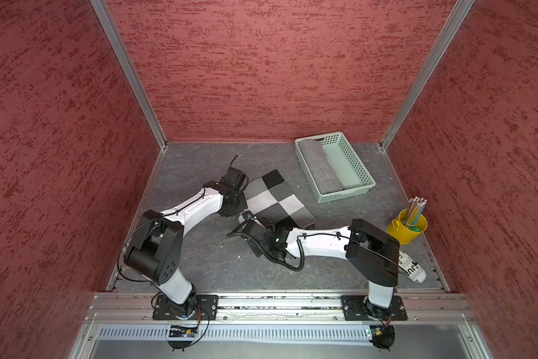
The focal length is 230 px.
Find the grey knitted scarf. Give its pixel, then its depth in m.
(313, 151), 1.088 m
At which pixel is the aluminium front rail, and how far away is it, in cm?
(139, 308), 76.9 cm
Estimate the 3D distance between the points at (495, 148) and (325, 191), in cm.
52.8
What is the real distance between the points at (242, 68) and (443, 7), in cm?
72.6
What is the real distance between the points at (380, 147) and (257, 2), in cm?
93.7
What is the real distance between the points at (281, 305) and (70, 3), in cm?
112.5
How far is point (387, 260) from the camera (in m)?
0.48
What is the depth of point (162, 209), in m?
0.98
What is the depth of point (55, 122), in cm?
62.2
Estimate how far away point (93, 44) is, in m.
0.76
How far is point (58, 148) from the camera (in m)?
0.63
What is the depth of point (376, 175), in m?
1.11
